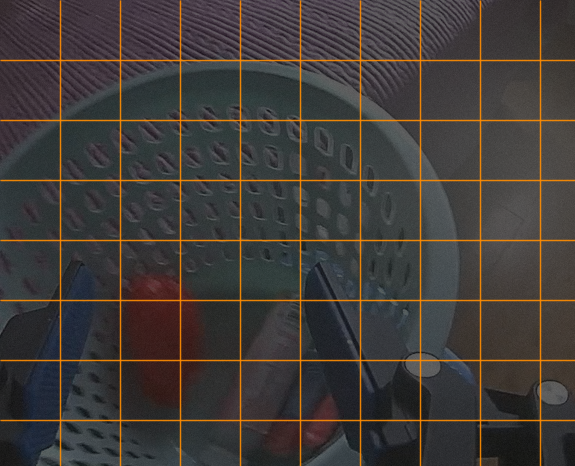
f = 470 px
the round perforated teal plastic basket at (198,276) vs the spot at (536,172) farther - The spot at (536,172).
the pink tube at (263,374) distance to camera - 37.1 cm.
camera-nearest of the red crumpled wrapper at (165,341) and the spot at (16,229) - The spot at (16,229).
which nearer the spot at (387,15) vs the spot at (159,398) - The spot at (159,398).
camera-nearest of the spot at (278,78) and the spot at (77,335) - The spot at (77,335).
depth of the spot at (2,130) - 55.1 cm.
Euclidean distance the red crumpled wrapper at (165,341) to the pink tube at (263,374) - 8.7 cm.
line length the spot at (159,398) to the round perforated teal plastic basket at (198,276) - 11.5 cm.
